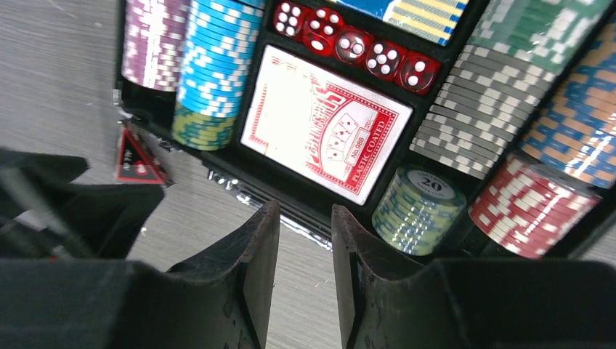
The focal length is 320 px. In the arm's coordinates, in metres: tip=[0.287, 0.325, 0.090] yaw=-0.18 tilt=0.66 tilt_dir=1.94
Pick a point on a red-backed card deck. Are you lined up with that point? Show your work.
Red-backed card deck: at (324, 125)
Spot straight below the gripper: (335, 179)
Offset right in the image ≈ -0.007 m
Offset up in the image ≈ 0.033 m
Image right, in the arm's axes = (cos(yaw), sin(yaw)) = (cos(-0.18), sin(-0.18)) = (0.984, -0.179)
Image up, in the arm's axes = (-sin(yaw), cos(yaw)) = (0.179, 0.984)
Move = offset right × image right + offset up × image up = -0.007 × (0.984, -0.179) + 0.033 × (0.179, 0.984) = (-0.001, 0.034) m
Goal = tip + move = (0.287, 0.325) + (-0.001, 0.034) = (0.286, 0.359) m
Length of the move = √((-0.001)² + 0.034²) = 0.034 m
Lined up (within 0.02 m)? 0.034 ≥ 0.02, so no
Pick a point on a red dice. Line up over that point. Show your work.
Red dice: at (324, 23)
Spot straight below the gripper: (335, 179)
Offset right in the image ≈ -0.009 m
Offset up in the image ≈ 0.087 m
Image right, in the arm's axes = (cos(yaw), sin(yaw)) = (cos(-0.18), sin(-0.18)) = (0.984, -0.179)
Image up, in the arm's axes = (-sin(yaw), cos(yaw)) = (0.179, 0.984)
Move = offset right × image right + offset up × image up = -0.009 × (0.984, -0.179) + 0.087 × (0.179, 0.984) = (0.007, 0.087) m
Goal = tip + move = (0.287, 0.325) + (0.007, 0.087) = (0.294, 0.412) m
Length of the move = √(0.007² + 0.087²) = 0.087 m
Lined up to begin with (within 0.02 m)? 0.087 ≥ 0.02, so no
